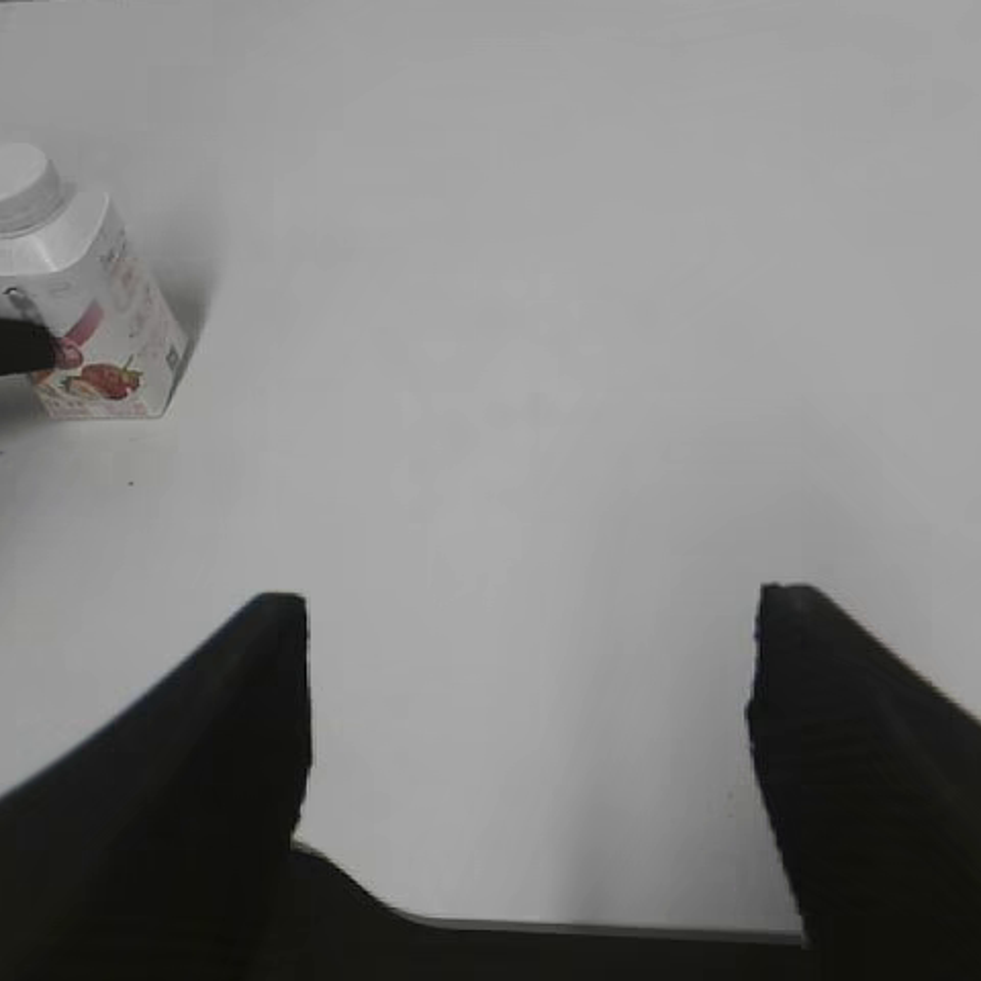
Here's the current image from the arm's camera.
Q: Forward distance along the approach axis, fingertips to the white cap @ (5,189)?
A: 28.6 cm.
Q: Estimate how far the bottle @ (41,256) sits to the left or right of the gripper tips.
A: 18.3 cm to the left.
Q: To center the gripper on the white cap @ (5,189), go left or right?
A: Left.
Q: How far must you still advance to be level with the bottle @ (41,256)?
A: 28.7 cm.
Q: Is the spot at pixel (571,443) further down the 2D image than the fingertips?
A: No.
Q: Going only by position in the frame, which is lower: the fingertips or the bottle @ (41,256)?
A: The fingertips.
